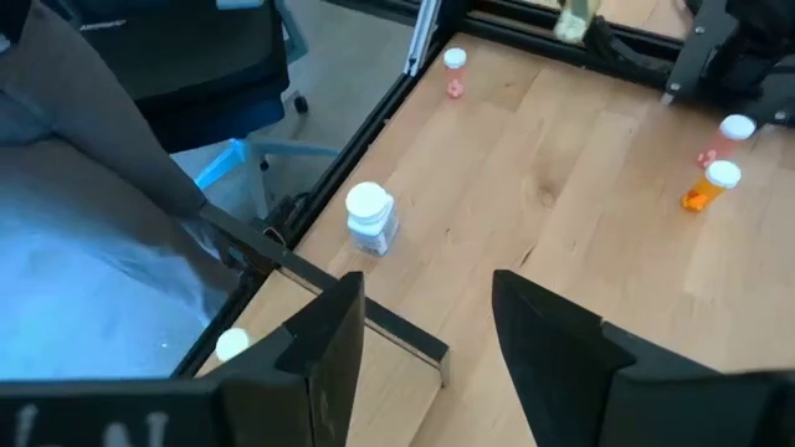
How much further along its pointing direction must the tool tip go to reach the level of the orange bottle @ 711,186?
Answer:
approx. 280 mm
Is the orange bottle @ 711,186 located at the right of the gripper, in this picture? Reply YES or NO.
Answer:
YES
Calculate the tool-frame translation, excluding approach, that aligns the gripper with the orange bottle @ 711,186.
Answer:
right by 298 mm, then down by 50 mm
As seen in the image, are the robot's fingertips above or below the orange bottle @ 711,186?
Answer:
below
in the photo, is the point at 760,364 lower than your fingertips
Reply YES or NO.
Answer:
YES
